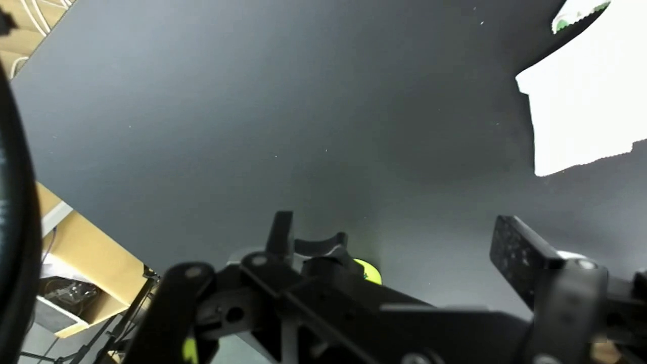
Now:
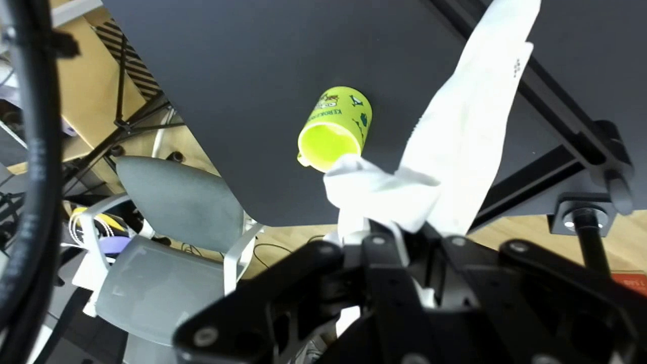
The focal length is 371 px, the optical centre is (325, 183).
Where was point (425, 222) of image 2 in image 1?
moved
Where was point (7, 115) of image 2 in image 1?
[47, 288]
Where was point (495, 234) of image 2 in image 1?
hidden
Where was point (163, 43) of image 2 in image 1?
[160, 250]
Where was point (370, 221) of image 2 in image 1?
moved
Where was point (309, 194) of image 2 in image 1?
hidden
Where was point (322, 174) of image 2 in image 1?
hidden
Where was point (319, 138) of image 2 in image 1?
hidden
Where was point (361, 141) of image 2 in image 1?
hidden
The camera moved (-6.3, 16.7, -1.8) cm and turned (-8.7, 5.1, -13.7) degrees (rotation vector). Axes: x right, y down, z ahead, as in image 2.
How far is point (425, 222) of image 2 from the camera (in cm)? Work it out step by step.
In image 1: it moved, so can't triangulate
Estimated depth ~ 14.7 cm
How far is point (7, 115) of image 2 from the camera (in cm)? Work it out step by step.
In image 1: (47, 288)
Lens distortion: small
With the camera's turn undone = (47, 288) rotated by (8.7, -5.1, 13.7) degrees = (-14, 159)
Parallax in y = 159 - 115 = 44 px
Pixels from centre = 159 - 183 = -24 px
Depth = (focal length * move down - pixels from centre * move ahead) / parallax = (371 * 16.7 - (-24) * (-1.8)) / 44 = (6195.7 - 43.2) / 44 = 6152.5 / 44 = 139.8 cm
